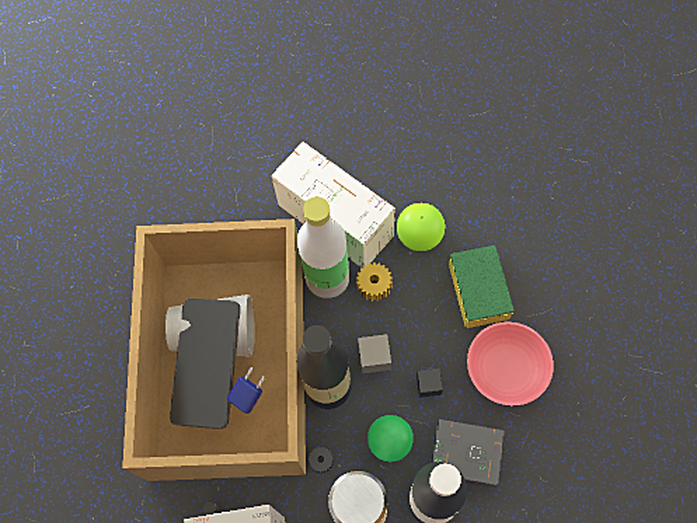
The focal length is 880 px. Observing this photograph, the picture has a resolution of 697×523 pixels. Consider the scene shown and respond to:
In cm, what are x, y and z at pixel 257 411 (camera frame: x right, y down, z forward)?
(-11.8, 19.4, 114.7)

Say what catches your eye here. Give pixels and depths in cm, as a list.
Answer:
- ball [390,438]: 107.6 cm
- phone [205,363]: 110.1 cm
- box [470,450]: 109.6 cm

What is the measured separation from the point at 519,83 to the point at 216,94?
452 mm

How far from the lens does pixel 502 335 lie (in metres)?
1.161

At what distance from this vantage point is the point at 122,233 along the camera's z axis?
124.5 centimetres

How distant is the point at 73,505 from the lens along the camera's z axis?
1.115 metres

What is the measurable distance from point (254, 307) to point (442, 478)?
411 millimetres

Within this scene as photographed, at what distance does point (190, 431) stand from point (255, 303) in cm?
18.9

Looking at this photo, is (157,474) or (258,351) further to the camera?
(258,351)

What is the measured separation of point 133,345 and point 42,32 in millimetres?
592

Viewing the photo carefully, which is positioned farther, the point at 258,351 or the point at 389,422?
the point at 258,351

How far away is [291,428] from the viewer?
1.020 metres

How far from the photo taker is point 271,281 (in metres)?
1.209

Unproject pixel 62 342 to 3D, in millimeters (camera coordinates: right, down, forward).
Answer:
(-385, 109, 1191)

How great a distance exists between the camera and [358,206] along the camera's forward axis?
114.2 centimetres

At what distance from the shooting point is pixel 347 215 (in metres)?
1.138

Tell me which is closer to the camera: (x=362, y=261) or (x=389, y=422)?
(x=389, y=422)

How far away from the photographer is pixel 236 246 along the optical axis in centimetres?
116.3
